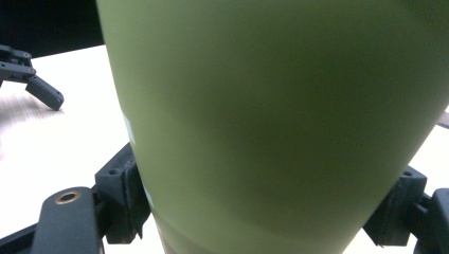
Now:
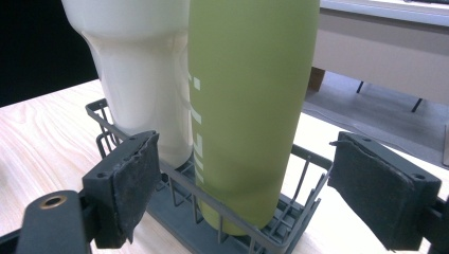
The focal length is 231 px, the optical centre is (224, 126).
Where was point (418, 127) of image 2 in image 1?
out of view
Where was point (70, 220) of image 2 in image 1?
on the gripper
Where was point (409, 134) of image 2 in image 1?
out of view
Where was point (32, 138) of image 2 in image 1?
[93, 74]
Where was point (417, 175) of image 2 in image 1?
on the gripper
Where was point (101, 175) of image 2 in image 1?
on the gripper
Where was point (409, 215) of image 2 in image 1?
on the gripper
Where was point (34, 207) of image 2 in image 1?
on the gripper
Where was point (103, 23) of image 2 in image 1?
out of view
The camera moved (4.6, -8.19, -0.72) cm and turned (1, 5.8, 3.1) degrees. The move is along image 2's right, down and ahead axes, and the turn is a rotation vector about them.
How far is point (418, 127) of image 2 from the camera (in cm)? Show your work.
Match in image 1: out of view, so can't triangulate
Depth ≈ 162.0 cm
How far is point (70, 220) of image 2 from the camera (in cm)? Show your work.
Match in image 1: it moves with the camera, so can't triangulate
Depth ≈ 5.2 cm
